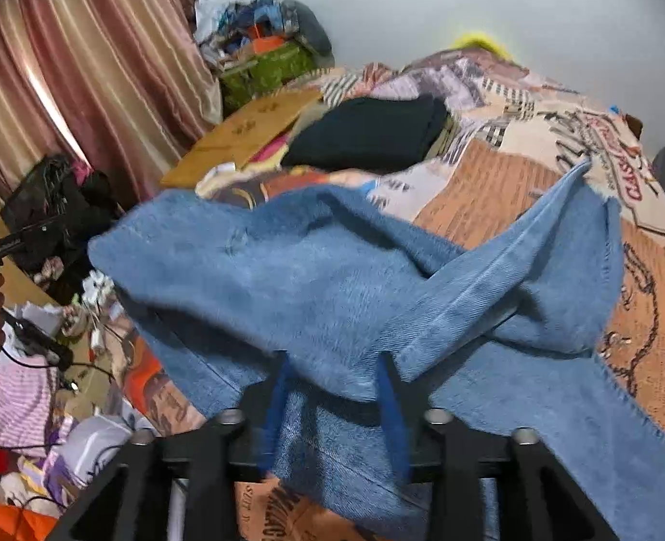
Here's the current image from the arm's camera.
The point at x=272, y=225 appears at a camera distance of 30 centimeters.
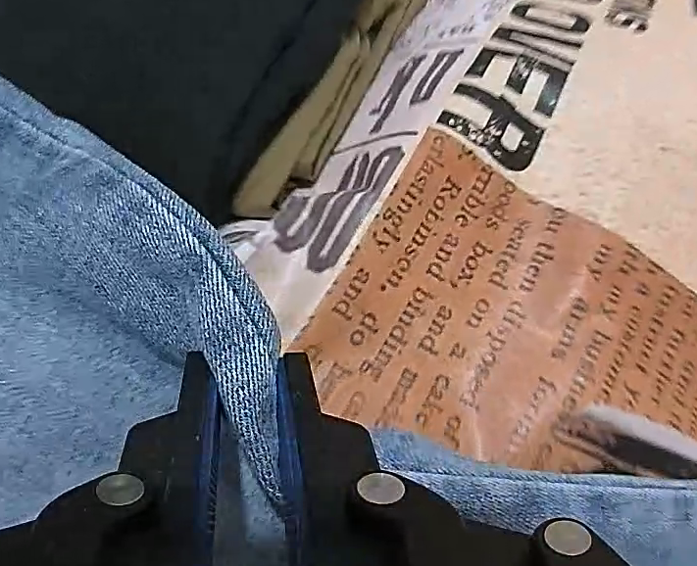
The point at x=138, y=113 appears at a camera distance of 23 centimeters.
